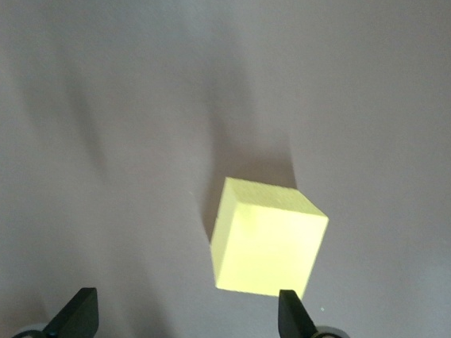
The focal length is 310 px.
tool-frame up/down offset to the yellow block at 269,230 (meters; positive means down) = -0.034
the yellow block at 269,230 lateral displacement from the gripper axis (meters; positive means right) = 0.050
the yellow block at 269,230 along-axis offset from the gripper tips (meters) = 0.034
